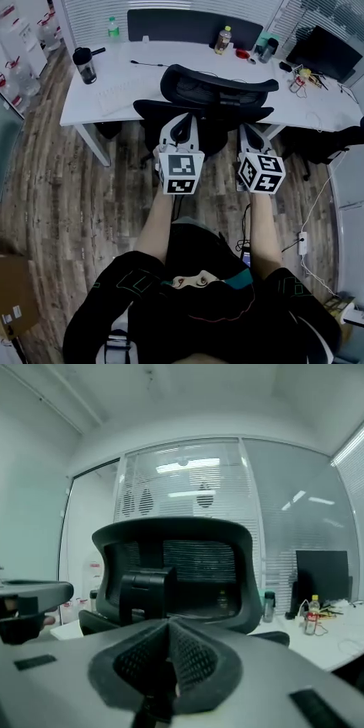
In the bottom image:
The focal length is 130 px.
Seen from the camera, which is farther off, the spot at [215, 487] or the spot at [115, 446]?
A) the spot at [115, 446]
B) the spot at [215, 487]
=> A) the spot at [115, 446]
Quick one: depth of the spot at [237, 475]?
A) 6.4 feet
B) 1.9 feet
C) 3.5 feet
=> C) 3.5 feet
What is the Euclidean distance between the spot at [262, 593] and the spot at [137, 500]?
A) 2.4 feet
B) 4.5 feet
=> B) 4.5 feet
